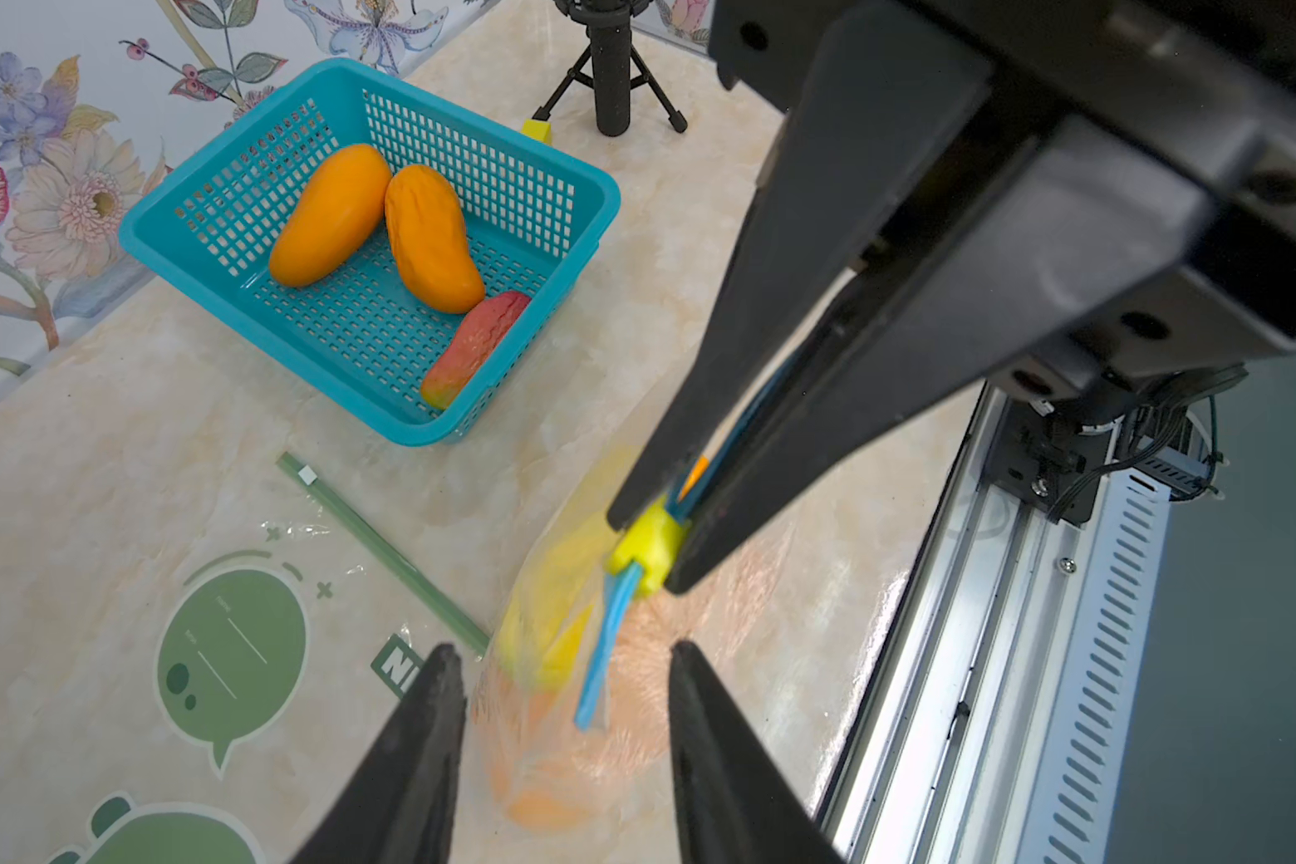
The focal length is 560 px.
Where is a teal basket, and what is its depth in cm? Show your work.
Location: (166, 253)
Edges: (273, 358), (454, 104)
Apparent span = √((454 − 273)² + (358 − 104)²) = 312 px
True span ≈ 26.3 cm
Depth = focal length × true span ÷ apparent span = 560 × 26.3 ÷ 312 = 47.2 cm
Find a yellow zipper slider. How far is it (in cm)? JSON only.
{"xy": [646, 551], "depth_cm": 10.0}
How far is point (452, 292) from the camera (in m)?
0.485
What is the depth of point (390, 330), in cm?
51.2
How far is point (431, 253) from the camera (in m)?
0.486
